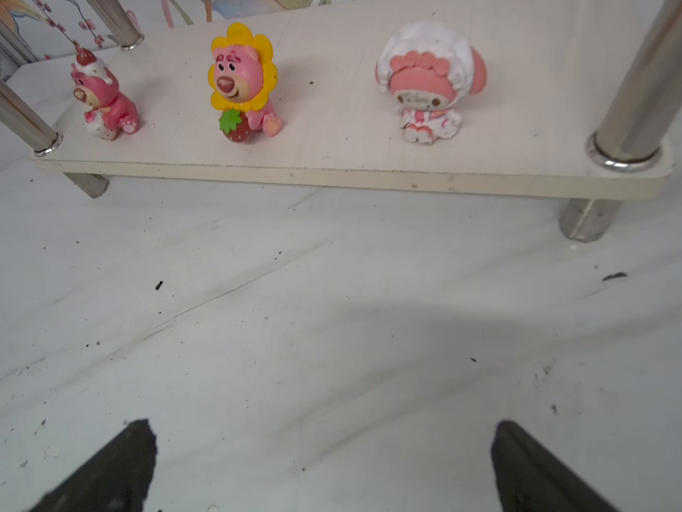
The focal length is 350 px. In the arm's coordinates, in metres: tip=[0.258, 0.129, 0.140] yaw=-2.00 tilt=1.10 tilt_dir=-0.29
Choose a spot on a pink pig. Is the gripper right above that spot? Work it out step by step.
Pink pig: pixel (112, 113)
Where the gripper would land: (375, 472)
Gap right in the image ≈ -0.189 m
Gap up in the image ≈ 0.245 m
Image right, in the arm's axes = (cos(yaw), sin(yaw)) = (cos(-2.00), sin(-2.00)) = (-0.416, -0.909)
Image up, in the arm's axes = (-sin(yaw), cos(yaw)) = (0.909, -0.416)
Move = gap right · image right + gap up · image up = -0.189 · (-0.416, -0.909) + 0.245 · (0.909, -0.416) = (0.301, 0.070) m
New position = tip + move = (0.258, 0.129) + (0.301, 0.070) = (0.559, 0.199) m
Distance to move = √(0.301² + 0.070²) = 0.309 m
Lined up (within 0.02 m)? 0.309 ≥ 0.02, so no
